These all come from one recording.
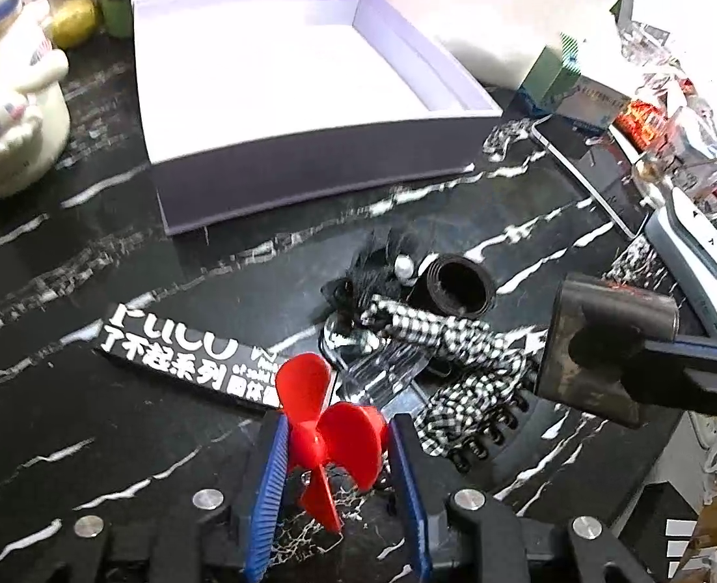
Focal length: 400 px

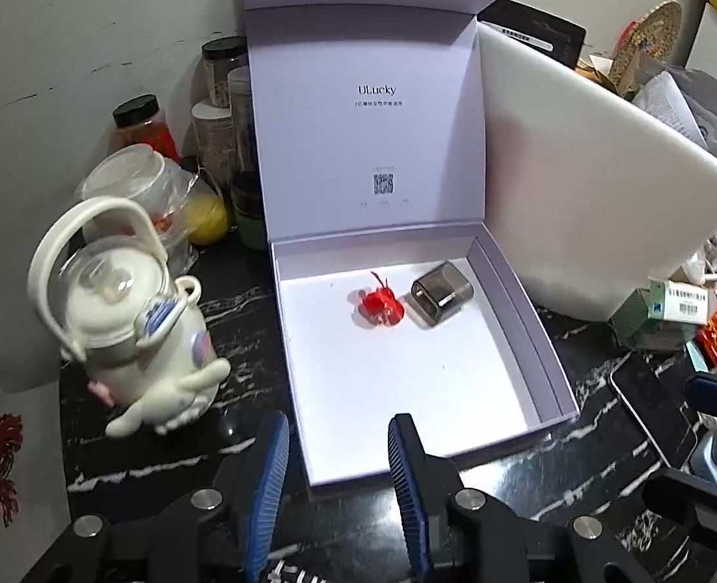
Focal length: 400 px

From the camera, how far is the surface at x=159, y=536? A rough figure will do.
58 mm
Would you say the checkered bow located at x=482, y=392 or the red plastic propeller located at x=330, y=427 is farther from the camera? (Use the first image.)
the checkered bow
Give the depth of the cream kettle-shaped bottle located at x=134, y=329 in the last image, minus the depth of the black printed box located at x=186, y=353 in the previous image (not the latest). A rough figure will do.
34 mm
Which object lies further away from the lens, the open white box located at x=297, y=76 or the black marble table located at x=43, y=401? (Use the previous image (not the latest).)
the open white box
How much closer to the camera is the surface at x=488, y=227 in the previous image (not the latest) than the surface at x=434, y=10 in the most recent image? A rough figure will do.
45 mm
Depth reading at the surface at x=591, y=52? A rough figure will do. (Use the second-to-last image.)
308 mm
